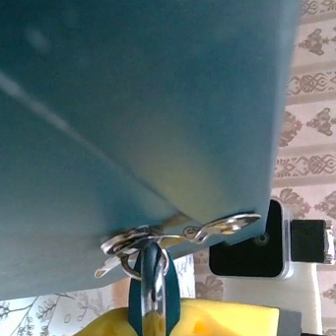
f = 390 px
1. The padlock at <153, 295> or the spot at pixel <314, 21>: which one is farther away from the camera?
the spot at pixel <314, 21>
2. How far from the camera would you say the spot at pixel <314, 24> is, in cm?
69.3 cm
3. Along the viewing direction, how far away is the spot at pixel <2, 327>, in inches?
6.1 in
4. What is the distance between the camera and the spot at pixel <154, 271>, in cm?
8.1 cm
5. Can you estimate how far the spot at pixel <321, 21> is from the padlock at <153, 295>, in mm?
723 mm
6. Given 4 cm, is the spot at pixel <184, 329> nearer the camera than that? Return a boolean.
false
